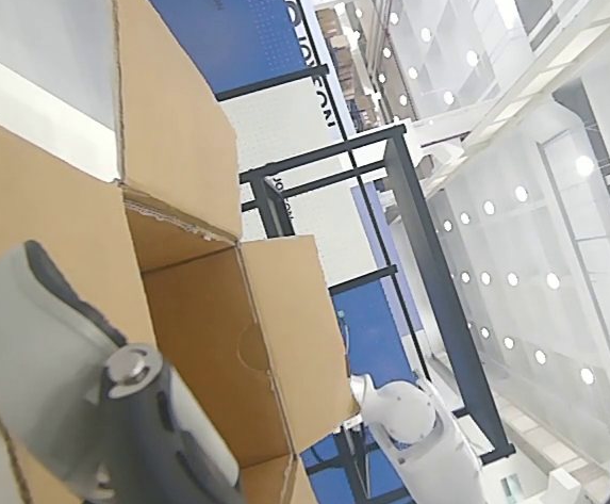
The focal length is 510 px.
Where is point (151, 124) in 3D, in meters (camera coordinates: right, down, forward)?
(-0.085, -0.072, 0.305)

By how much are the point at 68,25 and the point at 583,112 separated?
5.552 meters

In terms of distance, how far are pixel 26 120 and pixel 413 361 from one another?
323.8 centimetres

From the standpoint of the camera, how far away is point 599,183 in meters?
5.641

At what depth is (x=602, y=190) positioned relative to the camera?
18.498 feet

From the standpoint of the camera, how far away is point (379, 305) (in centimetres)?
325.6

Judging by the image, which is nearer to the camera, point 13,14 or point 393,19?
point 13,14

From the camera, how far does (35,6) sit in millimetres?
2262

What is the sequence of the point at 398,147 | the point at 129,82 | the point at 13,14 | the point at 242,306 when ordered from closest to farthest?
1. the point at 129,82
2. the point at 242,306
3. the point at 398,147
4. the point at 13,14

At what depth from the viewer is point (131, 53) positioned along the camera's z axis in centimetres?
28.7

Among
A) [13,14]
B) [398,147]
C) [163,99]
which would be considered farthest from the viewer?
[13,14]

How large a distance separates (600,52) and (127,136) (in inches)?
253.21

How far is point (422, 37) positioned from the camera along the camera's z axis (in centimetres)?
615.0

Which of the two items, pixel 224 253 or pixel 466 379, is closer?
pixel 224 253

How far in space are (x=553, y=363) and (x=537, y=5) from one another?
15.383 feet

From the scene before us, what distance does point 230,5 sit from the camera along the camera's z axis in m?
3.318

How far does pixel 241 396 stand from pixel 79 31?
2.657m

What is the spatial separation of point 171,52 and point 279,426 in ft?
1.204

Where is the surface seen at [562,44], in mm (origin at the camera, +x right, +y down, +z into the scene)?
(2757, -2273, 4999)

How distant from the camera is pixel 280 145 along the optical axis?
10.900ft

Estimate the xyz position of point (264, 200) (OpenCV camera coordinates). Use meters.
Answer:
(-0.087, -0.114, 1.176)

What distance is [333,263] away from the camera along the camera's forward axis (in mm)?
3285

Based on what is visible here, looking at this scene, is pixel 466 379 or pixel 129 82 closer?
pixel 129 82
